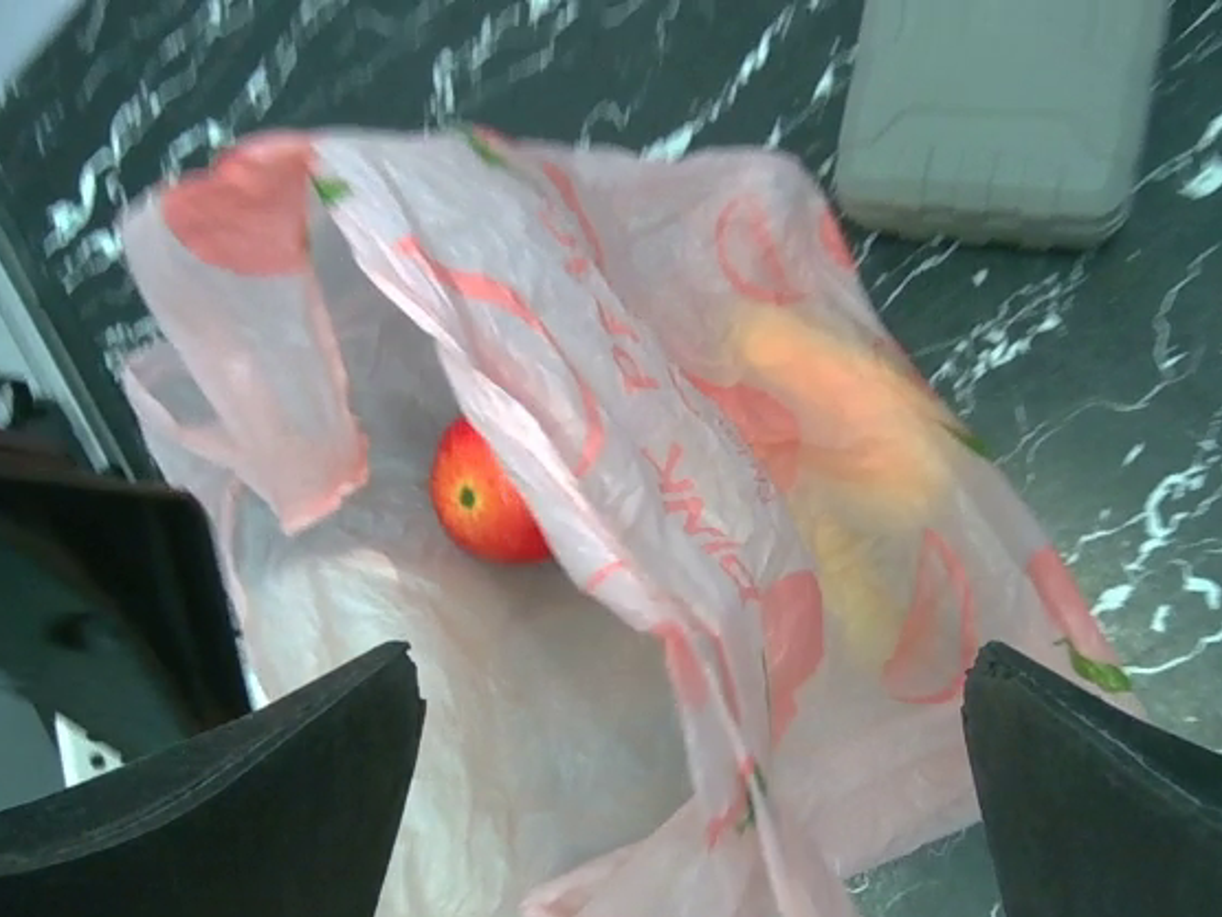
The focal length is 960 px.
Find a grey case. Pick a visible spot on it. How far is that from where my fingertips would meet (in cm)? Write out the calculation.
Where the fingertips would meet: at (652, 650), depth ≈ 14.9 cm
Grey case: at (1001, 86), depth ≈ 38.2 cm
Ahead = object depth − fingertip depth = 38.2 − 14.9 = 23.3 cm
Right of the fingertips ≈ 12.8 cm
Down from the fingertips ≈ -19.9 cm
Total distance = √(ahead² + right² + down²) = √(23.3² + 12.8² + (-19.9)²) = 33.2 cm
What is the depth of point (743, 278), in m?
0.426
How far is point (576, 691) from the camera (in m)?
0.409
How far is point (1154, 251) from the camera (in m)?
0.404
